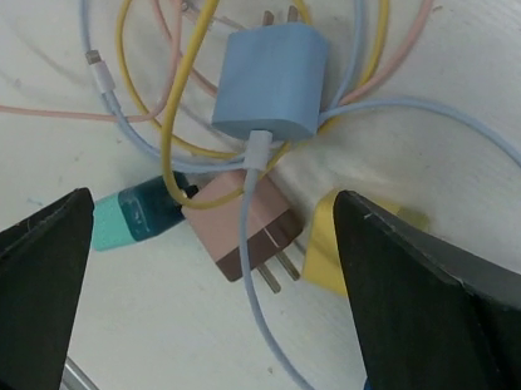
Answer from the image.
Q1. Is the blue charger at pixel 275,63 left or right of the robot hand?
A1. Right.

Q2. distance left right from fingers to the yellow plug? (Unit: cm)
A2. 4.7 cm right.

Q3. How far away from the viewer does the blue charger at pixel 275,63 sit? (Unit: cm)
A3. 19.5 cm.

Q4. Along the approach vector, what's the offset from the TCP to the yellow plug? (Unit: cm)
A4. 1.4 cm.

